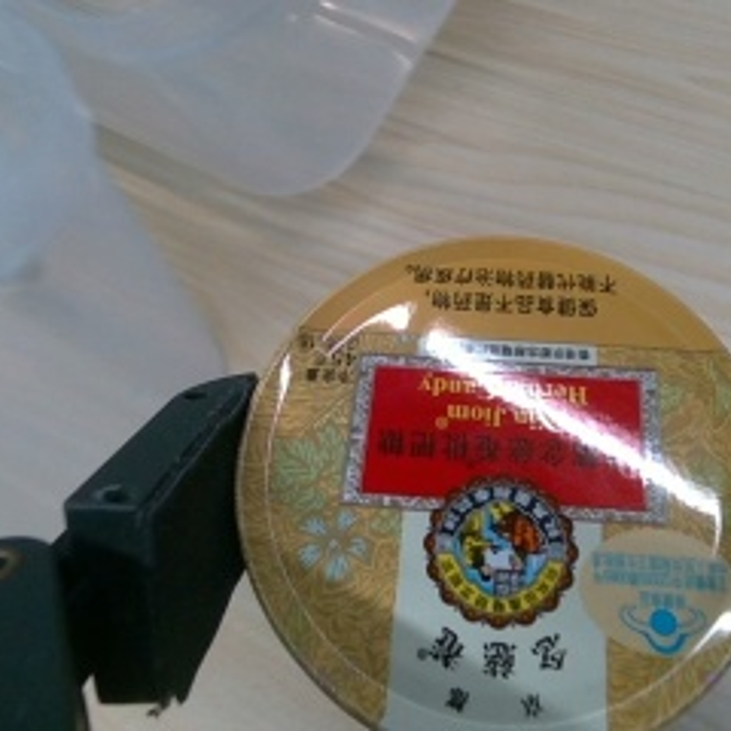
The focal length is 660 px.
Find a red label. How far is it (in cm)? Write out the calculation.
Location: (540, 427)
Edges: (367, 435), (644, 440)
Size in the image = sqrt((644 - 367)^2 + (440 - 435)^2) = 277 px
Physical size: about 3.4 cm
Distance = focal length * physical size / size in the image = 660 * 3.4 / 277 = 8.1 cm
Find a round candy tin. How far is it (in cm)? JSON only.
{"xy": [507, 485], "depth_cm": 8.0}
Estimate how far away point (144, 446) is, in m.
0.07
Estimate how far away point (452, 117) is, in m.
0.25
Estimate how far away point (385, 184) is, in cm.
23.6
